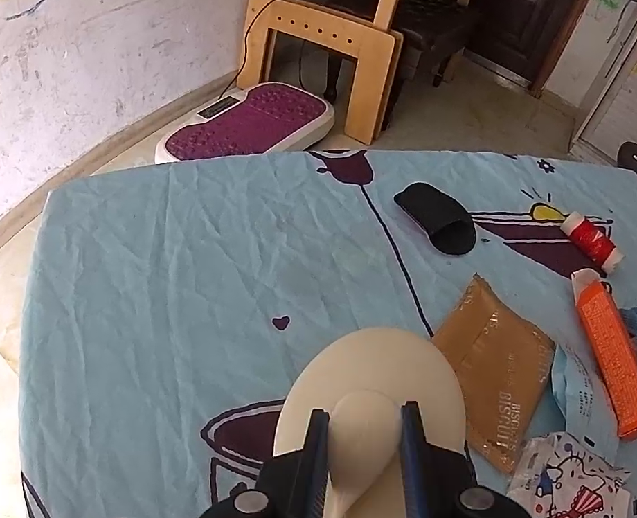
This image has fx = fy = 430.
dist the surface at column 232, row 128 to the surface at column 388, row 210?
Answer: 1223 mm.
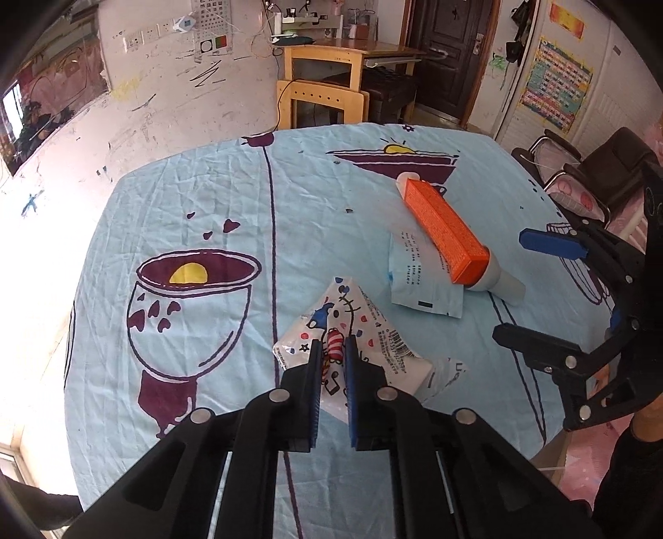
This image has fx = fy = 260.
dist the surface at column 366, row 401 to the surface at column 209, row 91?
Answer: 1563 mm.
